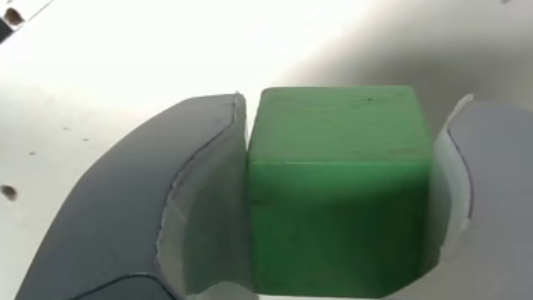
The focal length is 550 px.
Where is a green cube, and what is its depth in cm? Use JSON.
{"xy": [317, 164], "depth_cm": 11.1}
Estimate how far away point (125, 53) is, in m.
0.251
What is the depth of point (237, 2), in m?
0.230
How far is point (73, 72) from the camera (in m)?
0.260
